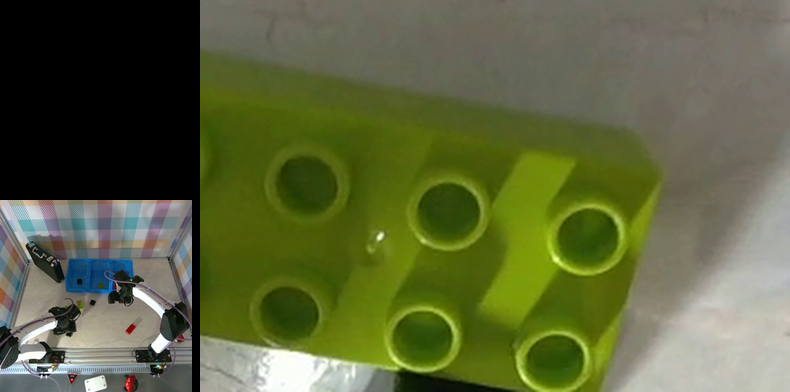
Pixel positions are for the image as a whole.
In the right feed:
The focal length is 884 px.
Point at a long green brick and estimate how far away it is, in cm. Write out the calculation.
Pixel: (374, 243)
Edges: (348, 356), (394, 91)
Size in pixels = sqrt((394 - 348)^2 + (356 - 91)^2) = 269 px
Actual size: about 3.3 cm
Distance from the camera = focal length * actual size / size in pixels = 884 * 3.3 / 269 = 10.8 cm
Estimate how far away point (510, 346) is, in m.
0.11
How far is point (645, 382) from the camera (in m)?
0.13
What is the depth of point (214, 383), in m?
0.13
